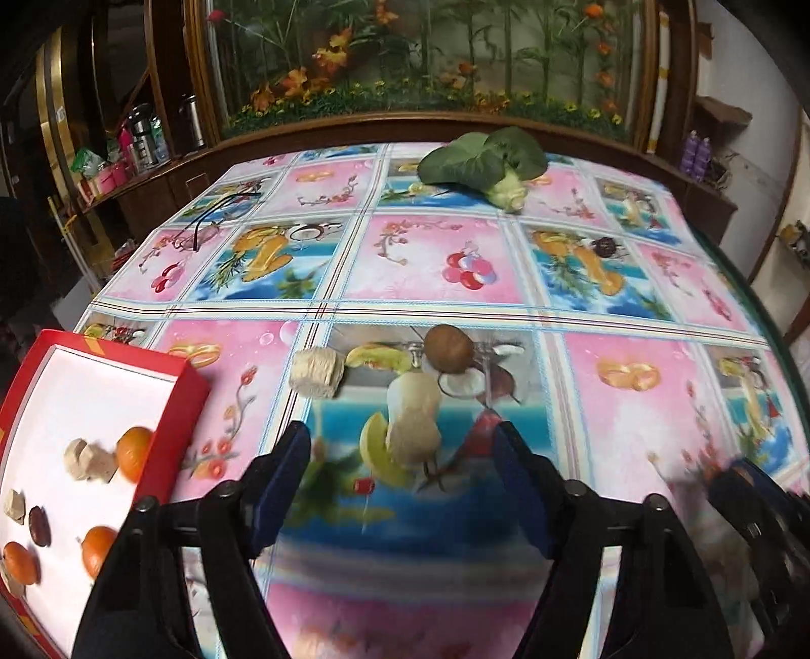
To centre the red box near x=177, y=400 in the shot, which way should the camera pan, left or right?
A. right
B. left
B. left
If the robot was trying to centre the red box near x=177, y=400, did its aim overshoot to the right?
A. yes
B. no
A. yes
To start with the leftmost of the two items in the image, which should the arm pick up, the leafy green vegetable near x=483, y=165 or the pale ridged block near x=317, y=374?
A. the pale ridged block
B. the leafy green vegetable
A. the pale ridged block
